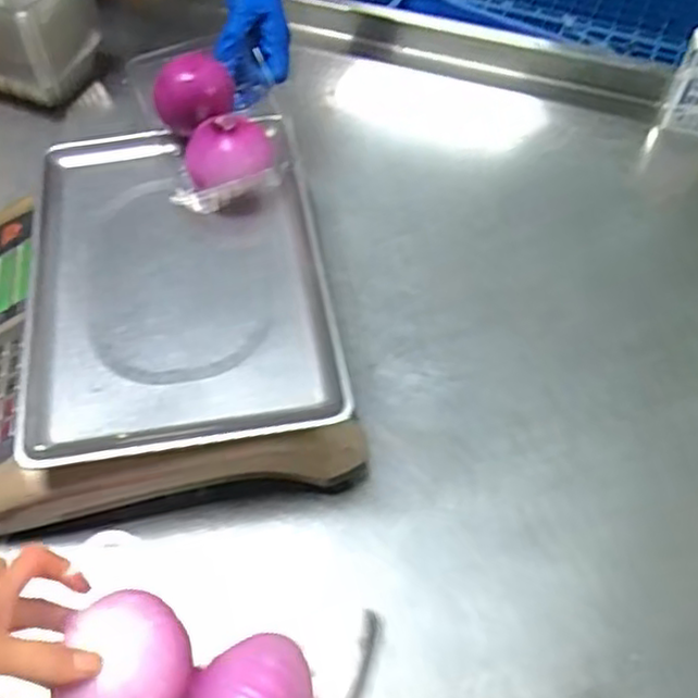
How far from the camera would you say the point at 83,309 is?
612 mm

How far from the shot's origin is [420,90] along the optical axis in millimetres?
935

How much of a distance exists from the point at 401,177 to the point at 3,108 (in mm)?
504

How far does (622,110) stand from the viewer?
2.966ft

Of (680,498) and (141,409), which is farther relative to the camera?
(680,498)

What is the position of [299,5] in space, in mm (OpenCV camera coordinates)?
(-64, -450, 957)

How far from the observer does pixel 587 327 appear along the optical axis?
0.734m

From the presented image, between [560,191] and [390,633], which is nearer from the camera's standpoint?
[390,633]

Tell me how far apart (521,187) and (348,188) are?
0.191m

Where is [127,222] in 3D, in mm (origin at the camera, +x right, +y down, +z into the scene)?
(-201, -115, 665)

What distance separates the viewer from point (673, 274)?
771mm

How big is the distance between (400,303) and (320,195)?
15.1cm

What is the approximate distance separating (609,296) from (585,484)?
19.8 centimetres

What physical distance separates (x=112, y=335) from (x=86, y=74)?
1.534ft

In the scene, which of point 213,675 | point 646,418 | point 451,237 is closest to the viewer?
point 213,675

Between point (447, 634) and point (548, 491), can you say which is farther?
point (548, 491)

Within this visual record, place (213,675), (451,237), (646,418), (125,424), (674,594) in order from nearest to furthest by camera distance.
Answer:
1. (213,675)
2. (125,424)
3. (674,594)
4. (646,418)
5. (451,237)

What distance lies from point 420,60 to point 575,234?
1.094 ft

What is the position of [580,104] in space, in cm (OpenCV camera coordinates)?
(27.6, -29.4, 92.1)

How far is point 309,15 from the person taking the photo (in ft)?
3.158

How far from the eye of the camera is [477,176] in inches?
33.82

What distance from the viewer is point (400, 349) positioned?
72.0cm

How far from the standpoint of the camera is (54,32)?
82.1cm
